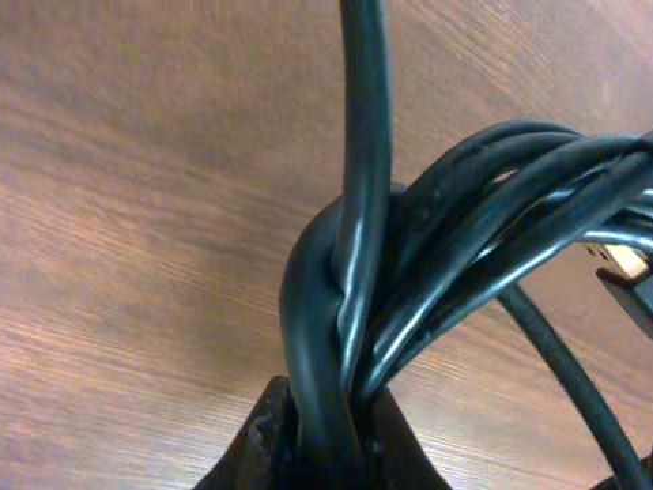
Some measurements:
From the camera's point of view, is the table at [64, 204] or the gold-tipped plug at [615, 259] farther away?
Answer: The table, it's more distant.
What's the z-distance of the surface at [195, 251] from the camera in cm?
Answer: That's 21.2 centimetres.
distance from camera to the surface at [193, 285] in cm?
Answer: Its depth is about 21.2 centimetres.
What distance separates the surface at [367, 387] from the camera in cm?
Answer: That's 8.1 centimetres.
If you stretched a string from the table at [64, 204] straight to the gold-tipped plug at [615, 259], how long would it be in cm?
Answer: Approximately 20.2 centimetres.
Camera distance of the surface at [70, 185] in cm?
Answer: About 19.0 centimetres from the camera.
